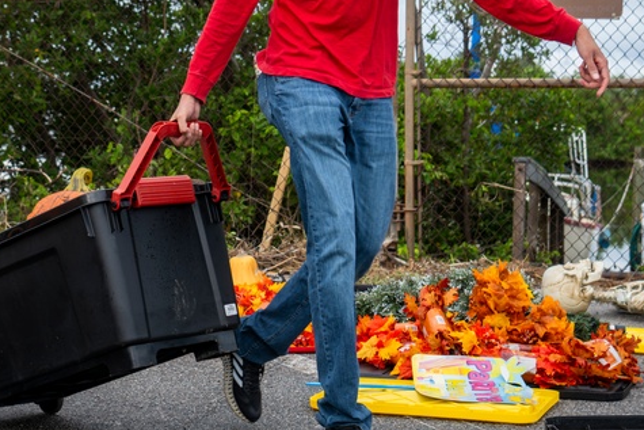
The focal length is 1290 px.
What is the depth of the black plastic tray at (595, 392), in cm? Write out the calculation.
Endpoints: (558, 394), (633, 385)
True size ≈ 26.9 cm
Size in pixels = √((633 − 558)² + (394 − 385)²) = 76 px
Distance from the camera = focal length × true size ÷ size in pixels = 1290 × 26.9 ÷ 76 = 456.6 cm
